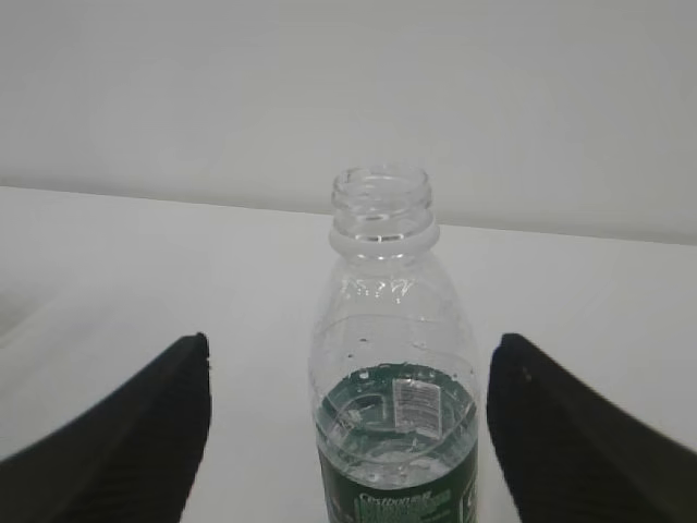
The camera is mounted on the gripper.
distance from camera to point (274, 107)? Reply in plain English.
About 50.0 centimeters from the camera.

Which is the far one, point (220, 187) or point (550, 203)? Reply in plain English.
I think point (220, 187).

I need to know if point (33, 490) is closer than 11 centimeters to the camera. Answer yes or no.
yes

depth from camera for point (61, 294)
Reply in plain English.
Depth: 43.4 centimeters.

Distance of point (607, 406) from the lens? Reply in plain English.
The camera is 8.6 centimeters from point (607, 406).

